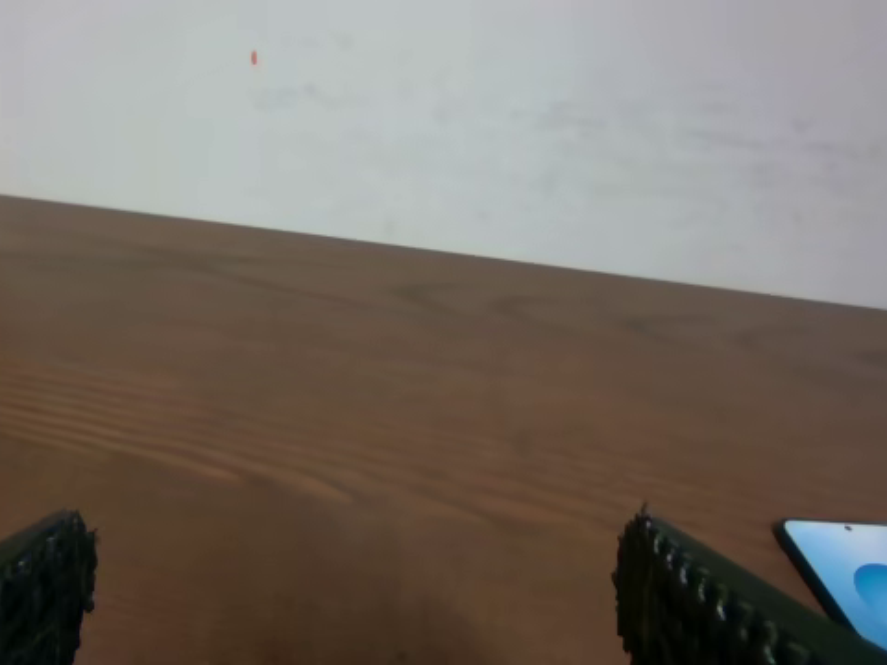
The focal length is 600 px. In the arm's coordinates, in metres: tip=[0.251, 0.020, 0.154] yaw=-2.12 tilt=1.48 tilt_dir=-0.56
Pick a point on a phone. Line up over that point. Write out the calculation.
Phone: at (871, 569)
Where the gripper would land: below the image
Error right in the image ≈ 0.268 m
Error up in the image ≈ 0.129 m
Image right, in the arm's axes = (cos(yaw), sin(yaw)) = (cos(-2.12), sin(-2.12)) = (-0.522, -0.853)
Image up, in the arm's axes = (-sin(yaw), cos(yaw)) = (0.853, -0.522)
Move = error right · image right + error up · image up = 0.268 · (-0.522, -0.853) + 0.129 · (0.853, -0.522) = (-0.030, -0.296) m
New position = tip + move = (0.251, 0.020) + (-0.030, -0.296) = (0.221, -0.276) m
Distance to move = √((-0.030)² + (-0.296)²) = 0.298 m
Lined up already (within 0.02 m)? 0.298 ≥ 0.02, so no
